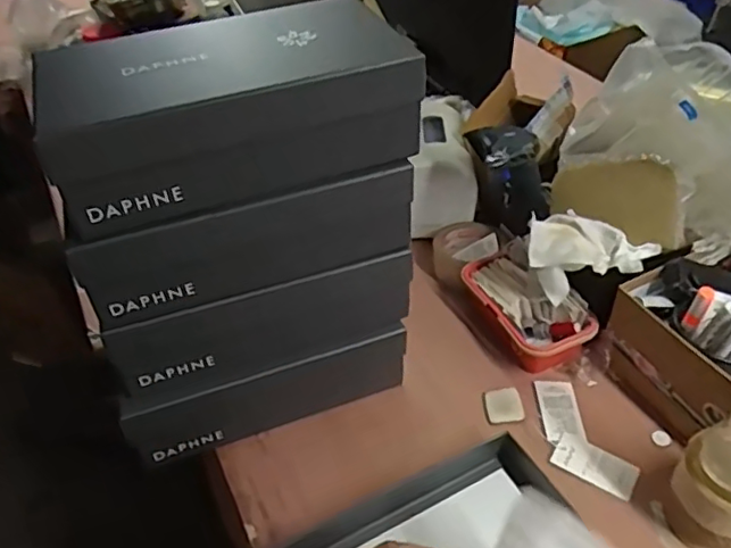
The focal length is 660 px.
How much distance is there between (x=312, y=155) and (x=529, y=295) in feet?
1.14

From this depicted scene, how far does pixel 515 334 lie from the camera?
754mm

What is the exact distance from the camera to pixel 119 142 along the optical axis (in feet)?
1.54

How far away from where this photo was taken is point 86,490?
1.64 metres

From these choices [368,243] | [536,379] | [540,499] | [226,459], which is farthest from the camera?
[536,379]

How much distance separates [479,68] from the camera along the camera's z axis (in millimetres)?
1159

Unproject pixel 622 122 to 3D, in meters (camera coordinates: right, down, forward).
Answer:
(0.298, -0.176, 0.766)

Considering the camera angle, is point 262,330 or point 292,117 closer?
point 292,117

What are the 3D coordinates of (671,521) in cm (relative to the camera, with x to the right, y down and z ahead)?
(28.7, 23.2, 62.6)

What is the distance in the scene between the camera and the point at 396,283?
0.67m

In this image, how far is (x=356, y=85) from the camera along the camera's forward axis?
1.674 feet

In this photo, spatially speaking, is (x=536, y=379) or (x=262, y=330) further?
(x=536, y=379)

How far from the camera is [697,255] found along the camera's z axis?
2.480 ft

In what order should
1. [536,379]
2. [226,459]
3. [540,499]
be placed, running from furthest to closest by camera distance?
[536,379], [226,459], [540,499]

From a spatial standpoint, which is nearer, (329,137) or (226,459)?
(329,137)

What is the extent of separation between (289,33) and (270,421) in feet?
1.29

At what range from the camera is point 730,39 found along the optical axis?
1.04 meters

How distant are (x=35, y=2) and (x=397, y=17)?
2.241ft

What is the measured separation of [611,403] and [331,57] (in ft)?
1.56

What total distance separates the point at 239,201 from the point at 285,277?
0.10 meters

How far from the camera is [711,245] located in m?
0.75

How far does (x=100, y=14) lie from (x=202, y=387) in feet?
3.10

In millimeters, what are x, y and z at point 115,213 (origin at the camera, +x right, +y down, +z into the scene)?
(-193, -47, 501)
